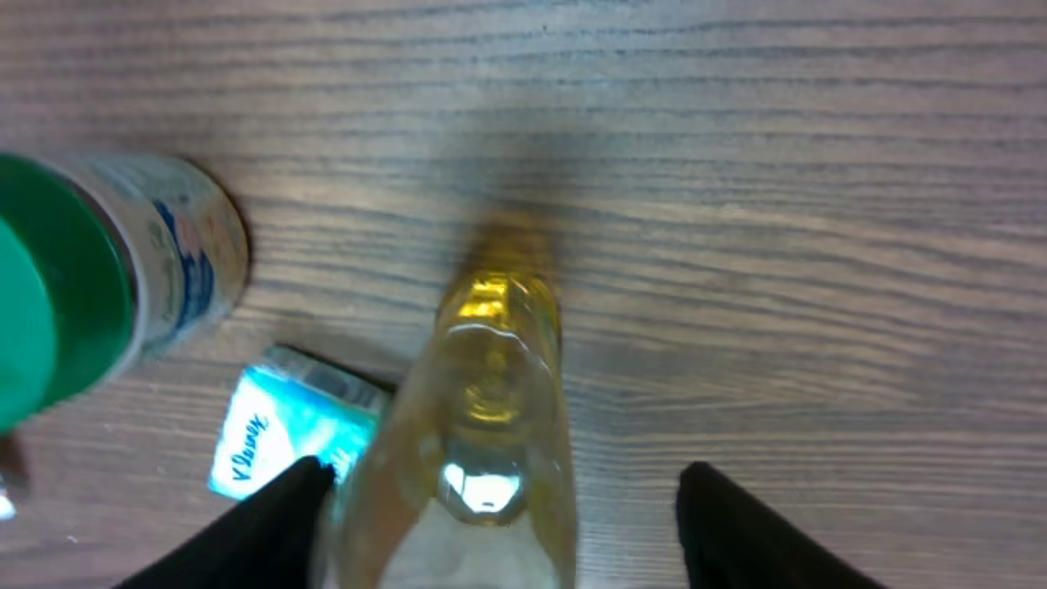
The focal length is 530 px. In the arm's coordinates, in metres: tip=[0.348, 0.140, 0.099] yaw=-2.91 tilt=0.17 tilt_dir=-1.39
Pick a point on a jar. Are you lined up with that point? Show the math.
Jar: at (121, 228)
Spot straight below the gripper: (518, 311)
Gap right in the image ≈ -0.101 m
Gap up in the image ≈ 0.039 m
Image right, in the arm's axes = (cos(yaw), sin(yaw)) = (cos(-2.91), sin(-2.91)) = (-0.973, -0.230)
Image up, in the arm's axes = (-sin(yaw), cos(yaw)) = (0.230, -0.973)
Move = gap right × image right + gap up × image up = -0.101 × (-0.973, -0.230) + 0.039 × (0.230, -0.973) = (0.107, -0.015) m
Target = tip + move = (0.348, 0.140) + (0.107, -0.015) = (0.455, 0.125) m
Distance to move = √(0.107² + (-0.015)²) = 0.108 m
Lined up (within 0.02 m)? 0.108 ≥ 0.02, so no
